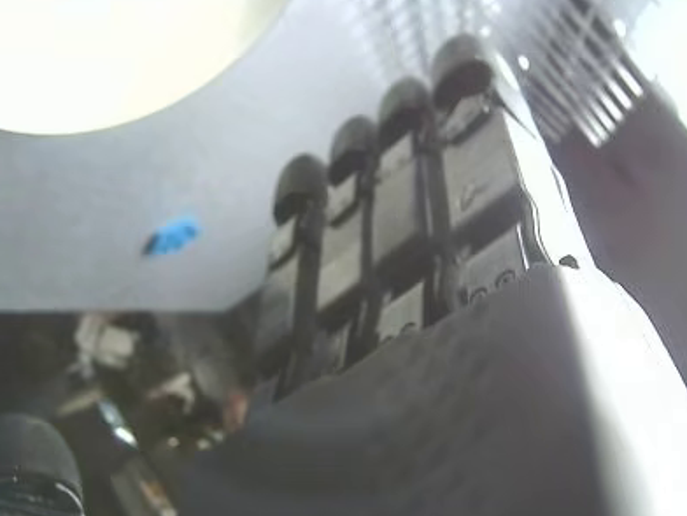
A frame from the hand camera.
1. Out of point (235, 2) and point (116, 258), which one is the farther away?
point (116, 258)
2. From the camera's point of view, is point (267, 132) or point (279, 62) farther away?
point (267, 132)
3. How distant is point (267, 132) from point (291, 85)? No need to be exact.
0.06 metres
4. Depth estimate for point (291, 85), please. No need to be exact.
0.46 metres
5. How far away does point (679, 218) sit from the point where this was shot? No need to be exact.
0.74 metres
